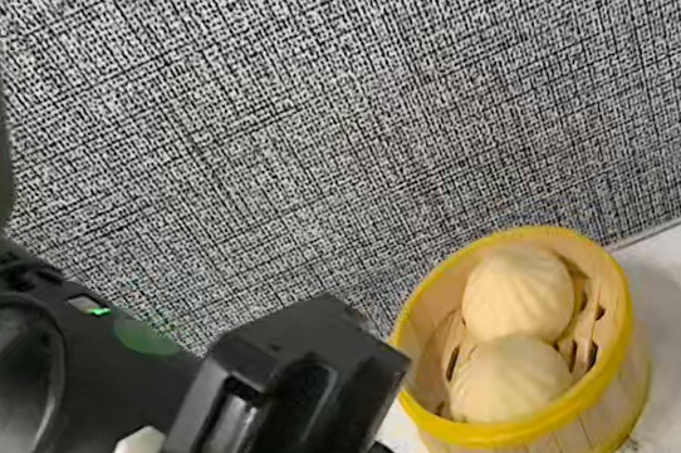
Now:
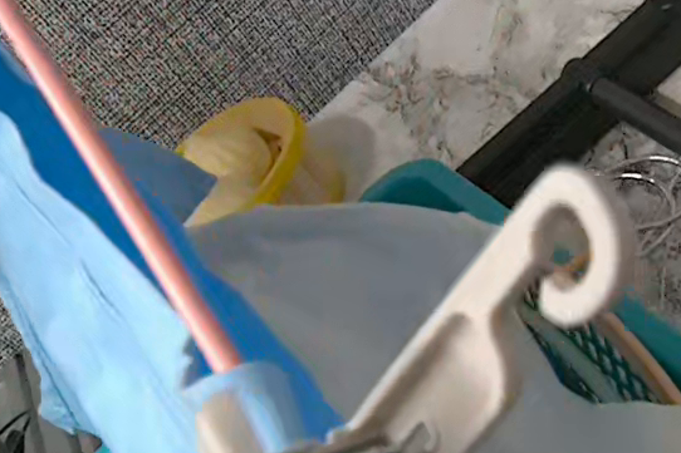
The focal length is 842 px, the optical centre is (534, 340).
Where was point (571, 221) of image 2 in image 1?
moved
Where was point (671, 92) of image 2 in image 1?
out of view
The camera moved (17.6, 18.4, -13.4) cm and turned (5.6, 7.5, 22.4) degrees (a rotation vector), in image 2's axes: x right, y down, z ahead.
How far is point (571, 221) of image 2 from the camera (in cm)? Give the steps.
Same point in image 1: it moved, so can't triangulate
Depth by eye ≈ 8.6 cm
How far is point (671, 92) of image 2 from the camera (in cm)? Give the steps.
Same point in image 1: out of view, so can't triangulate
Depth by eye ≈ 58.0 cm
